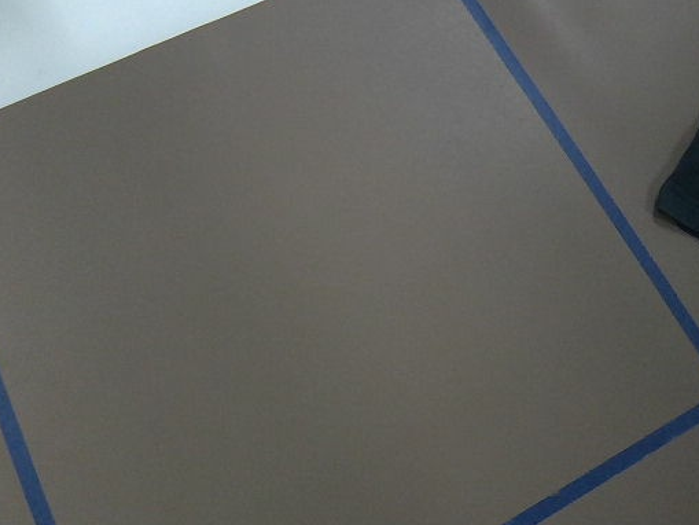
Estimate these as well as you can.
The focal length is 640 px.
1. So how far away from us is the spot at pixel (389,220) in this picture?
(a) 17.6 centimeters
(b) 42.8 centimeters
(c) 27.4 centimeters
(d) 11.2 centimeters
(b)
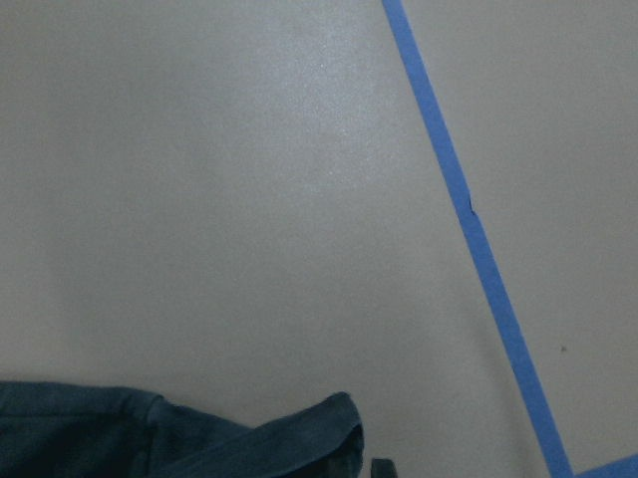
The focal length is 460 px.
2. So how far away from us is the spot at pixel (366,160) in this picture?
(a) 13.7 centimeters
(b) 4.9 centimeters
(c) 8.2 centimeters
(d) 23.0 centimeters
(d)
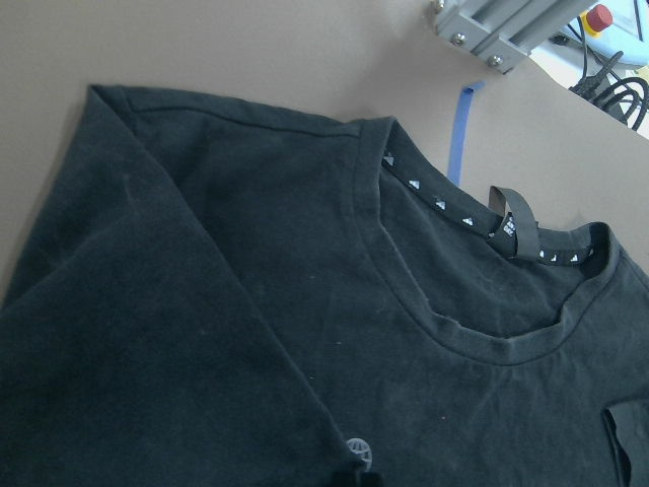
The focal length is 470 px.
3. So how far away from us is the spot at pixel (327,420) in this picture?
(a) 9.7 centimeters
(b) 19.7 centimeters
(b)
